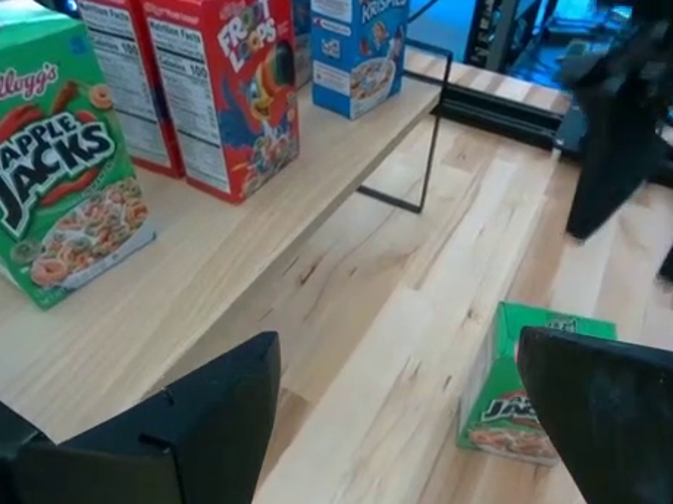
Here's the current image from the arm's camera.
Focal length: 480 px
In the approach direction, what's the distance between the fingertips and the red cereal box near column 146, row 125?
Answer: Estimated 20.8 centimetres.
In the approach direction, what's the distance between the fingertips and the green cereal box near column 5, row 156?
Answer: Estimated 9.7 centimetres.
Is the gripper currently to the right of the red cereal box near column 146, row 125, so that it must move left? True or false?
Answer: True
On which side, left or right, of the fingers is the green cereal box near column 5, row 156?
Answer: Pretty sure it's left.
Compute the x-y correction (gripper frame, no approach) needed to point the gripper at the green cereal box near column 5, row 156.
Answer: The gripper should go 15.2 centimetres left and 3.3 centimetres up.
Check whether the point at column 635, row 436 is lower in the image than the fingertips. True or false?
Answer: True.
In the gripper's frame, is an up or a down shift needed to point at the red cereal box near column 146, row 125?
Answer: For pointing at the red cereal box near column 146, row 125, the required vertical shift in gripper coordinates is up.
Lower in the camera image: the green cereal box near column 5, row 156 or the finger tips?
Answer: In the camera image, the finger tips appear lower than the green cereal box near column 5, row 156.
